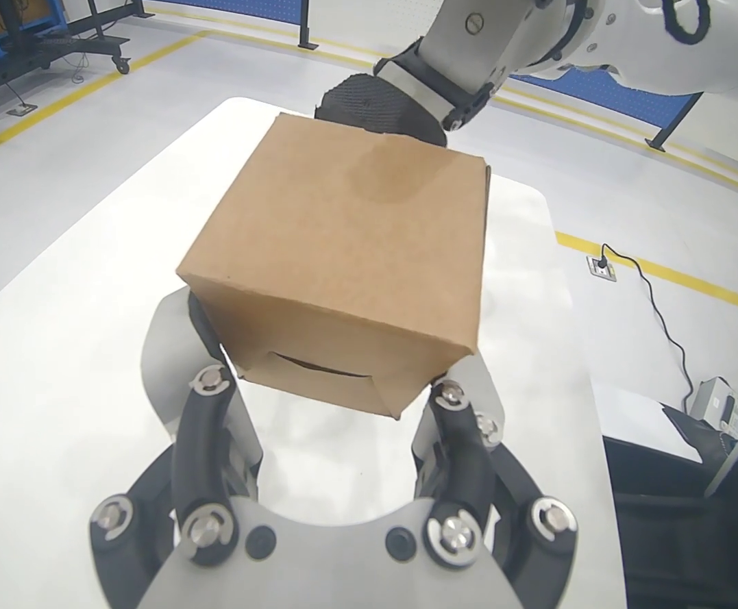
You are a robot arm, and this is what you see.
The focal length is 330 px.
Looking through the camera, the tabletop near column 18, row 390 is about 0.217m away.
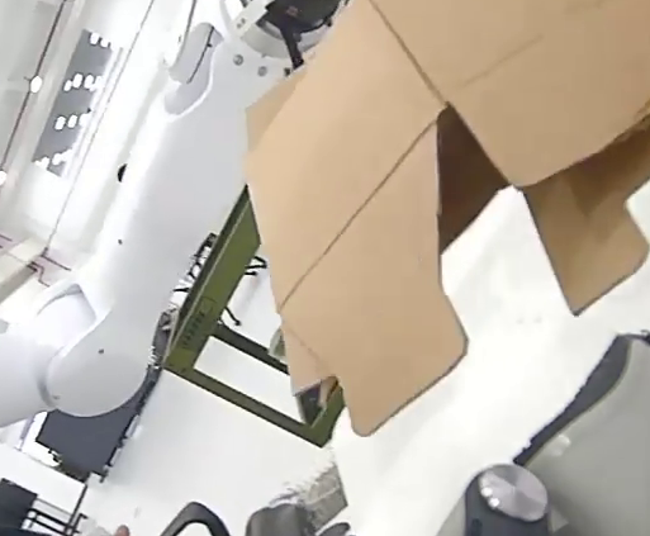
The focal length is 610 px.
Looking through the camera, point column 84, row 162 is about 5.464m away.
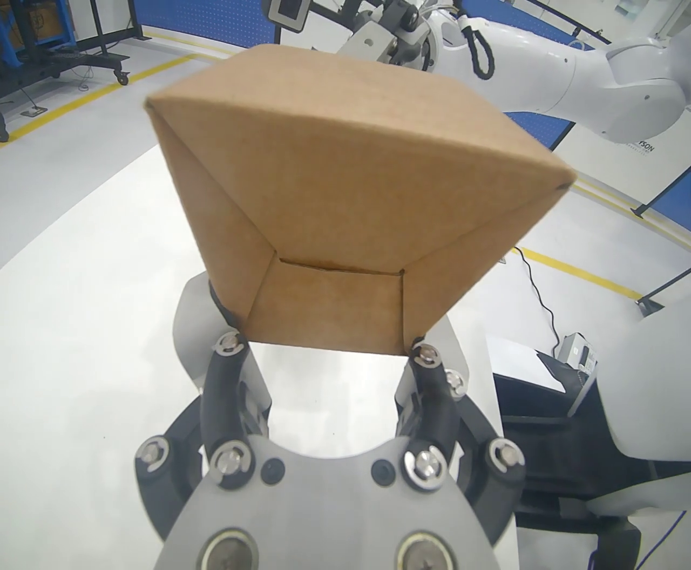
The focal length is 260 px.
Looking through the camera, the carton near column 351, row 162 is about 0.052m away.
